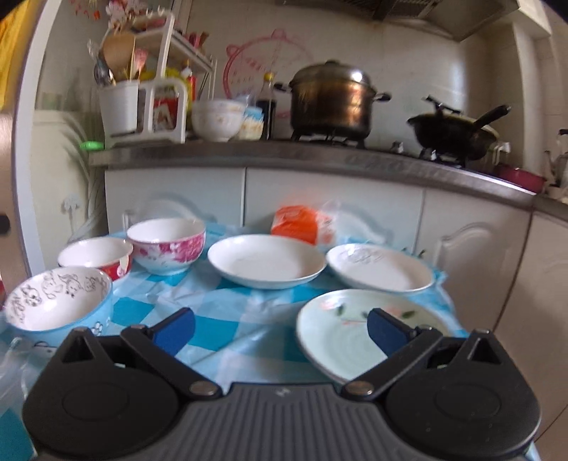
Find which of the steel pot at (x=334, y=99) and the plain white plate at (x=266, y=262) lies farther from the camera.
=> The steel pot
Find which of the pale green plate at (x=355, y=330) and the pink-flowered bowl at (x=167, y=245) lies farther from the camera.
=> The pink-flowered bowl
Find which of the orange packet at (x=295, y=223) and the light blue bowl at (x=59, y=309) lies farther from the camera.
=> The orange packet
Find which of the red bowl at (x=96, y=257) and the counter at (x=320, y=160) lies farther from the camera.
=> The counter
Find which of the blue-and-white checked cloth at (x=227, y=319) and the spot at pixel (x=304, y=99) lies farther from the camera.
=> The spot at pixel (x=304, y=99)
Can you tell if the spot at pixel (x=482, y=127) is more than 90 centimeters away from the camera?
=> No
